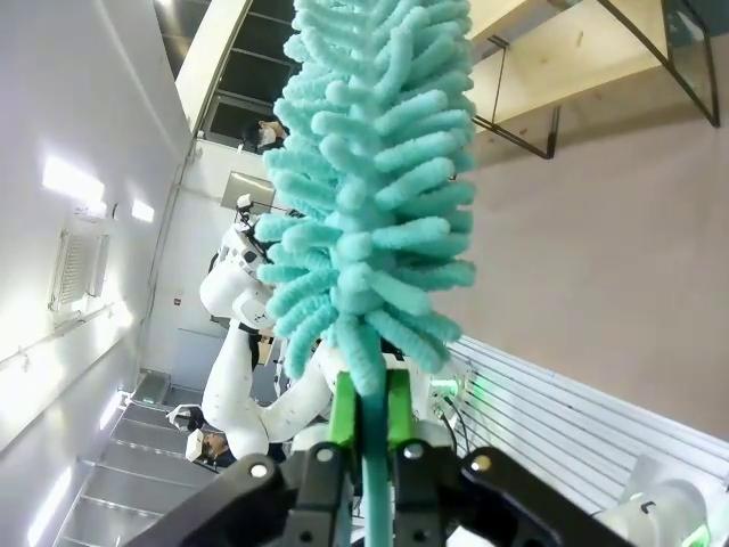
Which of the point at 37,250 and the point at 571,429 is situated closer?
the point at 571,429

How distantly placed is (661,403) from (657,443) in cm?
14.1

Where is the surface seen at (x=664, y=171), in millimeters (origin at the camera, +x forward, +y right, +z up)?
(505, 471, 173)

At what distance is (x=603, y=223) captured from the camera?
0.62 metres

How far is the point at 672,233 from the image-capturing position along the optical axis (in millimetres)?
482

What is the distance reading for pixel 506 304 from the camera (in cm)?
83.7

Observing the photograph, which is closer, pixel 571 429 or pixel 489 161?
pixel 571 429

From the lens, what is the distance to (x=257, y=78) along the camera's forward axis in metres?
5.88

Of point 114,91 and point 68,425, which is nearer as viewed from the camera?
point 114,91

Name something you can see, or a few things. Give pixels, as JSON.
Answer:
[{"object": "fluffy teal duster", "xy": [370, 171]}]

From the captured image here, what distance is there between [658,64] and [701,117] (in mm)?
168

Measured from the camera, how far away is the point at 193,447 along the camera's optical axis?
59.4 centimetres

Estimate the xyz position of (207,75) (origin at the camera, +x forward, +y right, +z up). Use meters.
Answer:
(5.273, -2.323, 3.065)

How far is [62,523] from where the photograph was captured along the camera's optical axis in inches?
92.91

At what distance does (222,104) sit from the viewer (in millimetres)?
5829

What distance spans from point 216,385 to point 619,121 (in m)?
1.05

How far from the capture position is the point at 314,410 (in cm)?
108.5

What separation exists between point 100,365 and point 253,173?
3.72m
